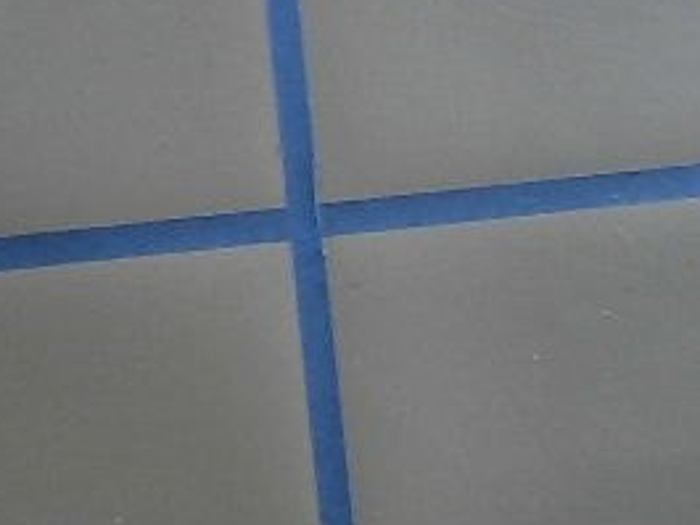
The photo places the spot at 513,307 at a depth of 36.4cm.
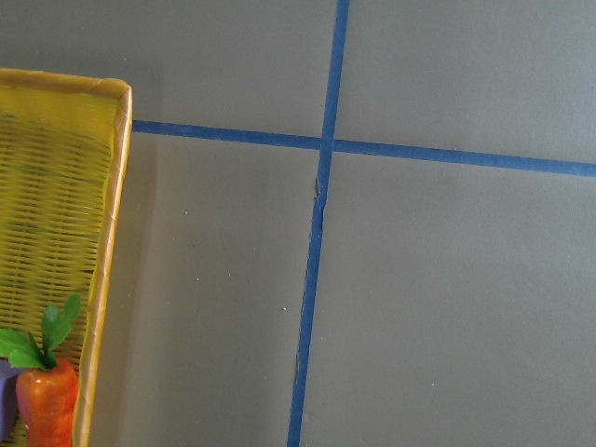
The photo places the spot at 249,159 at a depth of 36.2cm.
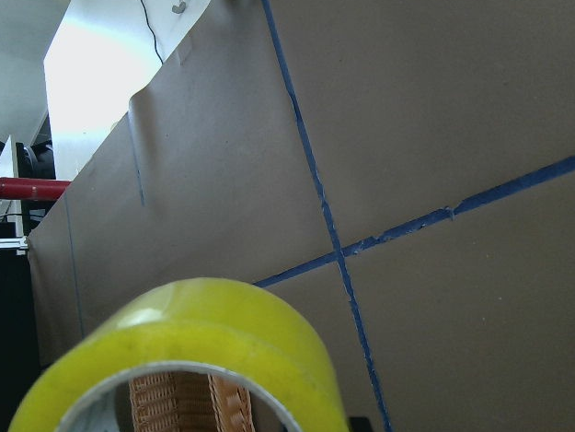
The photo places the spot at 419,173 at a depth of 37.3cm.
